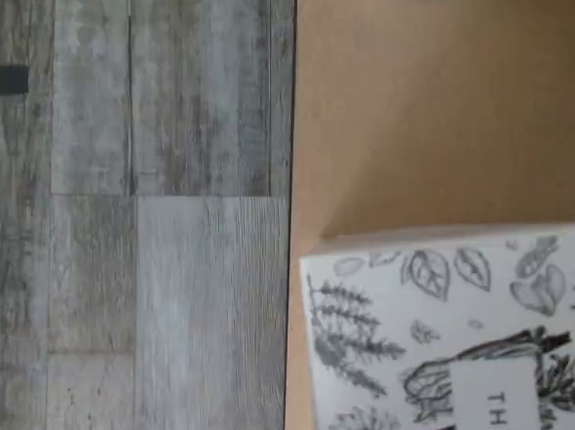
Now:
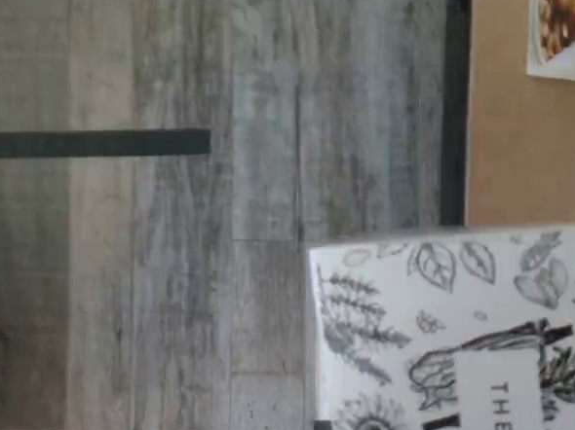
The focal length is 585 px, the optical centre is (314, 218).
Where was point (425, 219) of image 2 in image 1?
[279, 168]
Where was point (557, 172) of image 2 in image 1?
[398, 97]
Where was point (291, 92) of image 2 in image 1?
[123, 22]
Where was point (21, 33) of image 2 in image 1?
out of view
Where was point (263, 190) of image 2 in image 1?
[89, 135]
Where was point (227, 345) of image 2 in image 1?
[44, 318]
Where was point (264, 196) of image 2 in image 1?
[90, 142]
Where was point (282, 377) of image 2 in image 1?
[108, 356]
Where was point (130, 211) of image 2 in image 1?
out of view
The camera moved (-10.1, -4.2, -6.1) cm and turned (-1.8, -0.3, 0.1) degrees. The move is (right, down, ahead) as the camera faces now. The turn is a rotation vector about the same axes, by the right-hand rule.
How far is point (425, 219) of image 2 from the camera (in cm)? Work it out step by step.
In image 1: (279, 168)
Lens distortion: small
With the camera's turn undone = (279, 168) rotated by (1.8, 0.3, -0.1) degrees = (282, 150)
Parallax in x = 282 - 425 = -143 px
Pixels from centre = 282 - 314 = -32 px
Depth = (focal length * move right - pixels from centre * move ahead) / parallax = (585 * (-10.1) - (-32) * (-6.1)) / (-143) = (-5908.5 - 195.2) / (-143) = -6103.7 / (-143) = 42.7 cm
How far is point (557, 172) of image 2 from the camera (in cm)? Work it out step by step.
In image 1: (398, 97)
Lens distortion: small
With the camera's turn undone = (398, 97) rotated by (1.8, 0.3, -0.1) degrees = (402, 77)
Parallax in x = 402 - 557 = -155 px
Pixels from centre = 402 - 314 = 88 px
Depth = (focal length * move right - pixels from centre * move ahead) / parallax = (585 * (-10.1) - 88 * (-6.1)) / (-155) = (-5908.5 - (-536.8)) / (-155) = -5371.7 / (-155) = 34.7 cm
